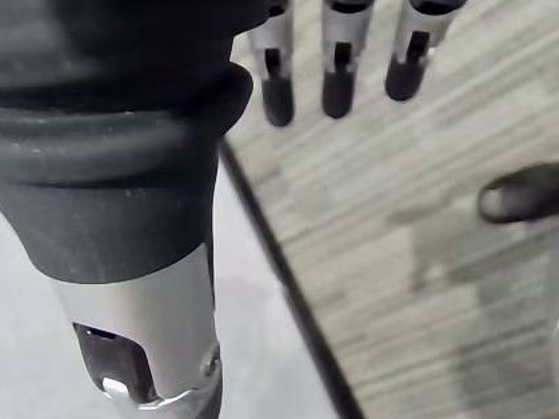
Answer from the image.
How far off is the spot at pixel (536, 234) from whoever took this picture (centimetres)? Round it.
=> 49 centimetres.
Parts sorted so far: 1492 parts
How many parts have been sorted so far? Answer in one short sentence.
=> So far, 1492 parts have been sorted.
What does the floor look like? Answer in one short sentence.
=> The floor is pale grey-beige with a streaky, striped pattern.
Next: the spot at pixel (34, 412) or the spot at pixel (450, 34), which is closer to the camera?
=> I'd say the spot at pixel (34, 412).
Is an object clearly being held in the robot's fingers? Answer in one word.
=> No
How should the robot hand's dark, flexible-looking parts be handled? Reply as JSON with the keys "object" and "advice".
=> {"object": "robot hand", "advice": "Keep the dark, flexible-looking parts away from sharp edges and don't force the finger joints."}
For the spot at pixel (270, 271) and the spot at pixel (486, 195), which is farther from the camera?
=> The spot at pixel (270, 271), by depth.
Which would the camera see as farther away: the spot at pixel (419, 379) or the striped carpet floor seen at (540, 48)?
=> The spot at pixel (419, 379) is deeper.
